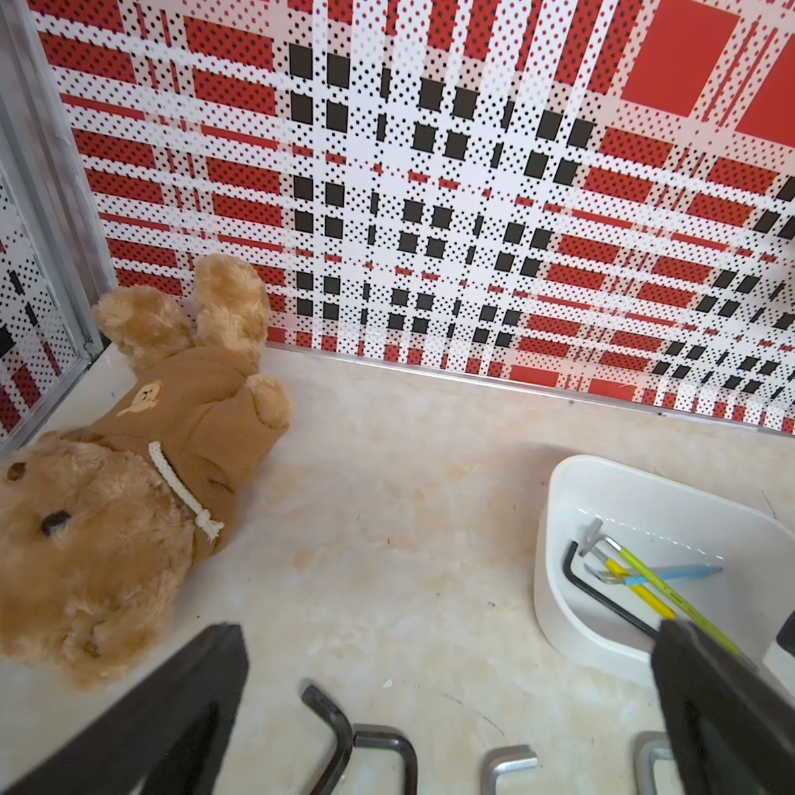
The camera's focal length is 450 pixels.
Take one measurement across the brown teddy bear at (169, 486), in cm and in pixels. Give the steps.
True size ≈ 13.2 cm
Opposite edges: (73, 428), (235, 526)
Size in the image = sqrt((235 - 73)^2 + (526 - 428)^2) = 189 px
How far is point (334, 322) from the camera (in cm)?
56.1
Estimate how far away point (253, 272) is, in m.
0.41
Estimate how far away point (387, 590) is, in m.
0.36
